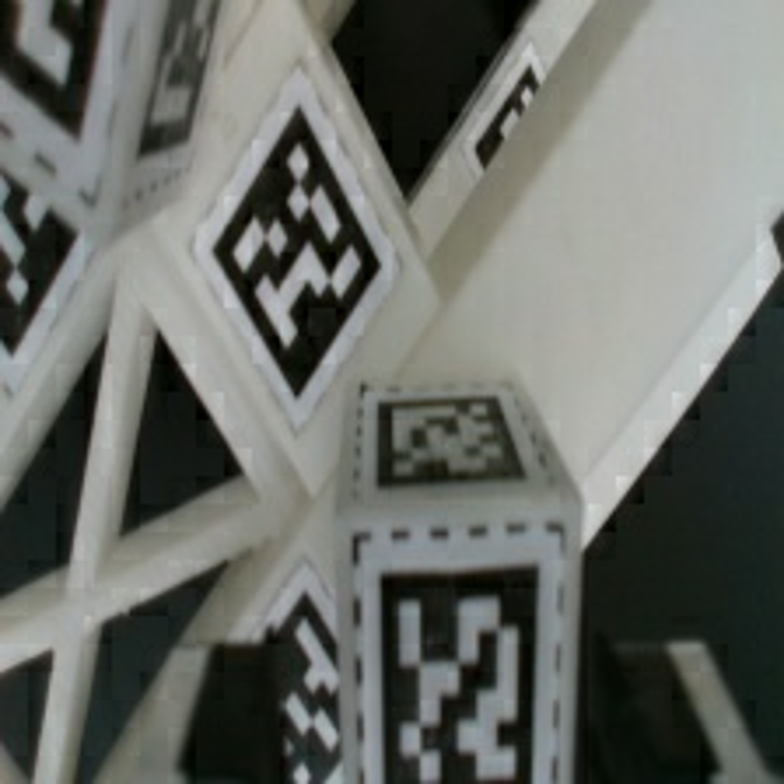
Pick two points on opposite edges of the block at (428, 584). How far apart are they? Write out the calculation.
Physical span: about 3.0 cm
Endpoints: (341, 584), (575, 584)
Apparent span = 575 - 341 = 234 px
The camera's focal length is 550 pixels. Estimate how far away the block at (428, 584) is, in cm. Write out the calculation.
Distance from the camera = focal length * physical span / apparent span = 550 * 3.0 / 234 = 7.1 cm
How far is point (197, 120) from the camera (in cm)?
8.7
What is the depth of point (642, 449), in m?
0.182
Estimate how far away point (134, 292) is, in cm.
10.3
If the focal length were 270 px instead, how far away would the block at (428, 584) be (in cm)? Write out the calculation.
Distance from the camera = focal length * physical span / apparent span = 270 * 3.0 / 234 = 3.5 cm
